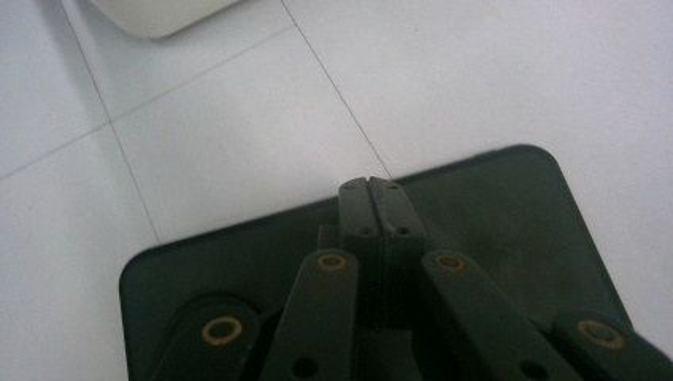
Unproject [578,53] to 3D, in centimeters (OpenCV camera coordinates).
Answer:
(10.1, -5.7, 14.2)

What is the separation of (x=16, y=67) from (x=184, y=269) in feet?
0.432

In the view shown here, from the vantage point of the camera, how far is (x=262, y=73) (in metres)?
0.149

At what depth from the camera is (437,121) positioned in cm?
13.9

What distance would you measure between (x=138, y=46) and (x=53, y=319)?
0.120m

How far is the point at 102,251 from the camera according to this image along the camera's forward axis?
0.137 m

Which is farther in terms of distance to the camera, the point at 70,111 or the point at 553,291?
the point at 70,111

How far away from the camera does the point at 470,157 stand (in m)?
0.126

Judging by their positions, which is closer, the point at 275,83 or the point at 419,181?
the point at 419,181

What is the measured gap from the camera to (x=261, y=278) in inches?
4.70

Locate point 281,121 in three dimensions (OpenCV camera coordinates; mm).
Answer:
(-22, -29, 143)

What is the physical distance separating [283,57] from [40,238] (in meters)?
0.125

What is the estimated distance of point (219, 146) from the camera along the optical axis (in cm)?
14.3

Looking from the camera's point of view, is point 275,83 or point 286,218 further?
point 275,83

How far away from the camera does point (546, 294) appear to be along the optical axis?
4.41 inches

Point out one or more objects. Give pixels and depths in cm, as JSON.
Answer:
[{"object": "slab", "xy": [500, 215], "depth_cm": 11.9}]

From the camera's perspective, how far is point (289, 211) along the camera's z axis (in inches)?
4.90

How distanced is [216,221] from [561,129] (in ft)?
0.462
